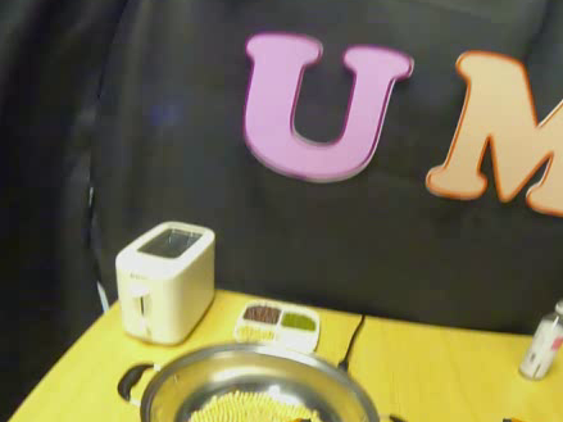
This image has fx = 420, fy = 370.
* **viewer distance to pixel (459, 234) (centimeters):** 75.8
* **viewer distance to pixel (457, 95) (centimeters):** 68.1
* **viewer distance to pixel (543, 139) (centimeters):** 65.2
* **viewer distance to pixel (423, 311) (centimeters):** 82.7
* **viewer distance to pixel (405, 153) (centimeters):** 73.7
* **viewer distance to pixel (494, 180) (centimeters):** 70.3
